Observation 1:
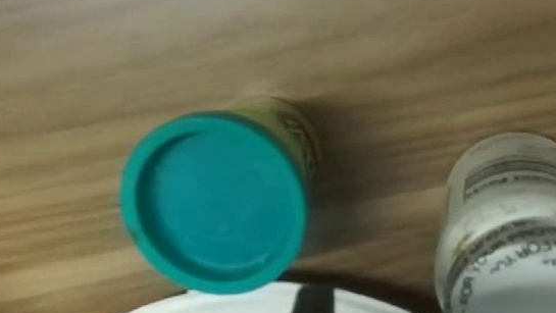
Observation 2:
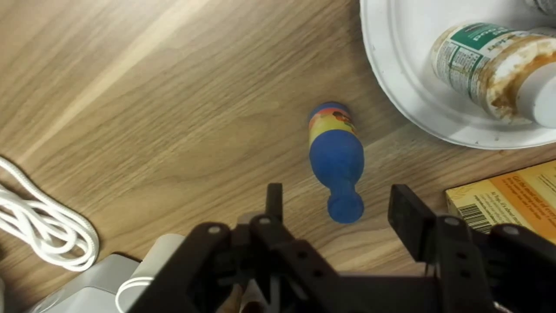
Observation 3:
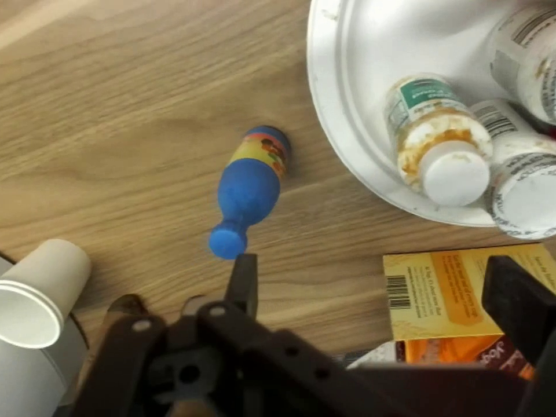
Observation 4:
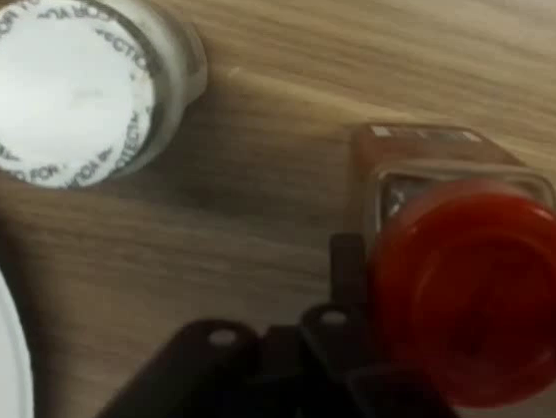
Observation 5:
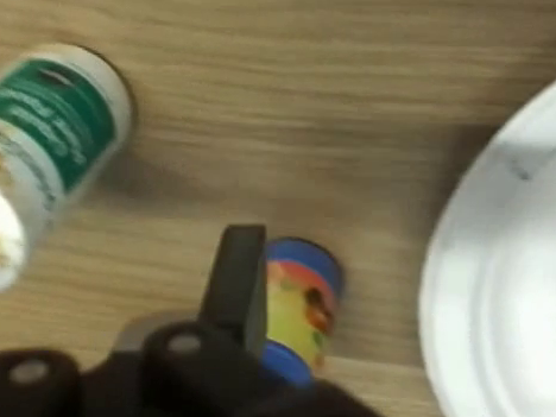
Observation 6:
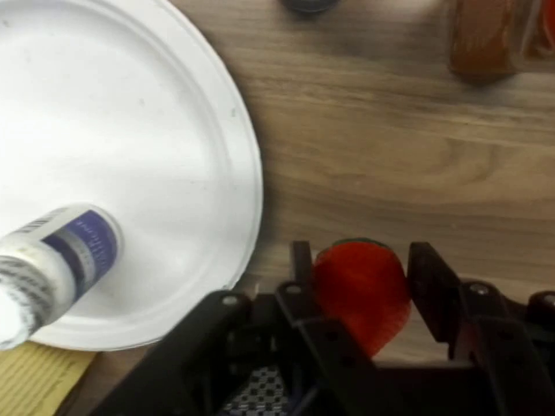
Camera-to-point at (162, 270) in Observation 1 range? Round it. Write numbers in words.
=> Twenty-one centimetres.
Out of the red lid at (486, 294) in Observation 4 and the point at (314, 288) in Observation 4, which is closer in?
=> The red lid at (486, 294) in Observation 4.
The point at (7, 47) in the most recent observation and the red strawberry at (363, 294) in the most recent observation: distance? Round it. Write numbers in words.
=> Twenty-two centimetres.
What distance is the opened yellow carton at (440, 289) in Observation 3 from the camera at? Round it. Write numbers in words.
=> Twenty-seven centimetres.
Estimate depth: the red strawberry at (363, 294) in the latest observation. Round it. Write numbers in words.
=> Fifteen centimetres.
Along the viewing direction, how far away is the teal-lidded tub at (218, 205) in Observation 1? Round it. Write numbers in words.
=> Twenty-one centimetres.
